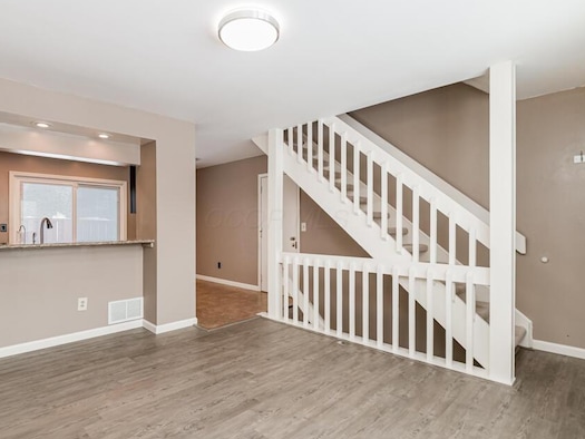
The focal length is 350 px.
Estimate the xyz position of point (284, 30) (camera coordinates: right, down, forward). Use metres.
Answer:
(-0.05, -1.14, 2.09)

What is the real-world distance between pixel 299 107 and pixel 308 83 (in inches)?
24.0

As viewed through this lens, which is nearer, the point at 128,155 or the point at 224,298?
the point at 128,155

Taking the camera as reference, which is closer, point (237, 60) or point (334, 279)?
point (237, 60)

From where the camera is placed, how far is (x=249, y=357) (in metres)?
3.02

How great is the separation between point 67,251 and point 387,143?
362 cm

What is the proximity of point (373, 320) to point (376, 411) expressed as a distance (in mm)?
2302

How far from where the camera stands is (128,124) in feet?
11.2

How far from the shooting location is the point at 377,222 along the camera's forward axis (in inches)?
148

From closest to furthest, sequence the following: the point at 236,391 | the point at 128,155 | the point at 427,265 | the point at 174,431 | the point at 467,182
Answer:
the point at 174,431
the point at 236,391
the point at 427,265
the point at 467,182
the point at 128,155

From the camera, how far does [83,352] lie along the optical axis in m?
3.07

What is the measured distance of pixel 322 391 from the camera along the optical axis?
242cm

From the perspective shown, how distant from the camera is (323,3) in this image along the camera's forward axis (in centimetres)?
185

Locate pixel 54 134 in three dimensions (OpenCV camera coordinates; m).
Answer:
(-2.84, -1.02, 4.00)

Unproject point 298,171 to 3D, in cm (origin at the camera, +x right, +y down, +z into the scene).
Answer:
(6, -57, 411)

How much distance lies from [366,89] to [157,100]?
6.30 feet

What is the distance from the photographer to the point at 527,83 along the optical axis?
118 inches

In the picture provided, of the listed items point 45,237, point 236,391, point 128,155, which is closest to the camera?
point 236,391

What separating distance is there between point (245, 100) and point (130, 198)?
2.26 meters

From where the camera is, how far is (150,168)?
146 inches

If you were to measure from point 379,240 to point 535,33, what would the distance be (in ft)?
6.24

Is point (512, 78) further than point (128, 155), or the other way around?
point (128, 155)

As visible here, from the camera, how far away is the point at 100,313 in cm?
355
